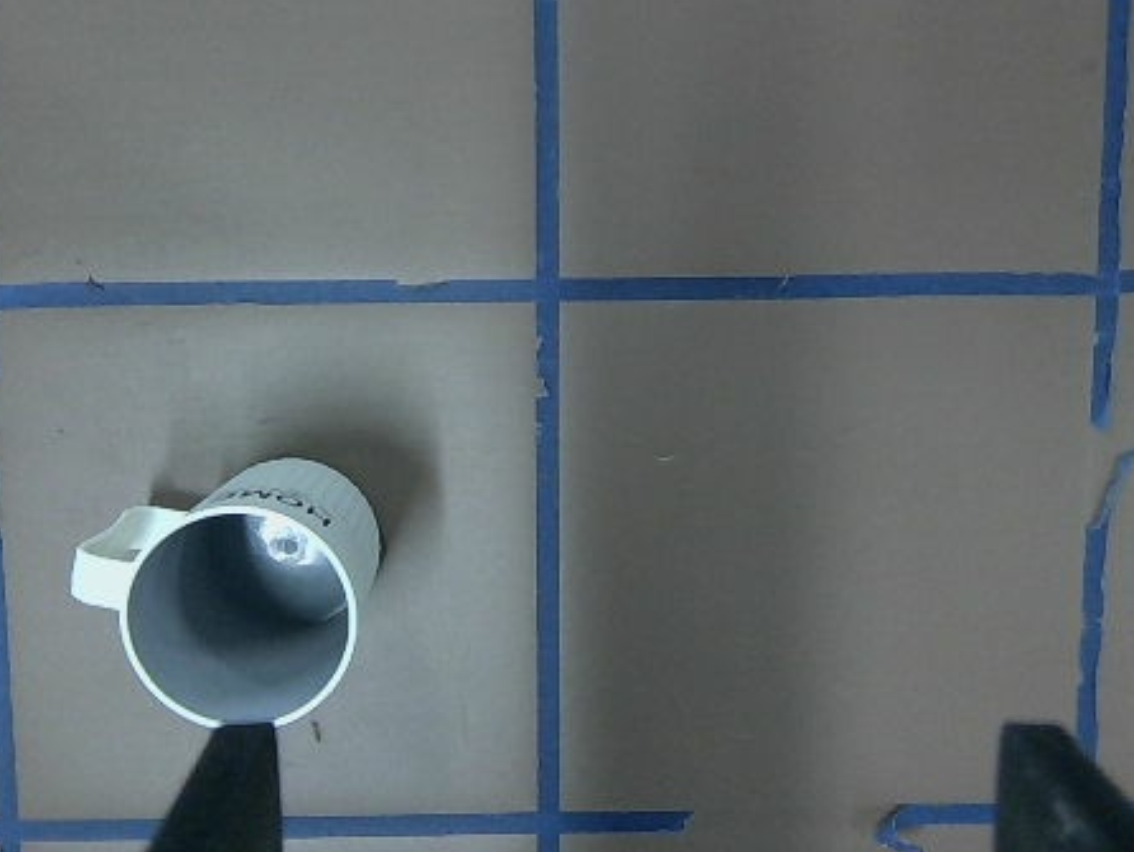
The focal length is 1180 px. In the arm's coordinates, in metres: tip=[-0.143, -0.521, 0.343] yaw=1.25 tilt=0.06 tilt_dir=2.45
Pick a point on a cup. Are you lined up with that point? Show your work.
Cup: pixel (235, 593)
Spot straight below the gripper: (556, 419)
Offset right in the image ≈ -0.140 m
Offset up in the image ≈ -0.072 m
Image right, in the arm's axes = (cos(yaw), sin(yaw)) = (cos(1.25), sin(1.25)) = (0.315, 0.949)
Image up, in the arm's axes = (-sin(yaw), cos(yaw)) = (-0.949, 0.315)
Move = offset right × image right + offset up × image up = -0.140 × (0.315, 0.949) + (-0.072) × (-0.949, 0.315) = (0.024, -0.156) m
Goal = tip + move = (-0.143, -0.521) + (0.024, -0.156) = (-0.119, -0.677) m
Length of the move = √(0.024² + (-0.156)²) = 0.158 m
Lined up (within 0.02 m)? 0.158 ≥ 0.02, so no
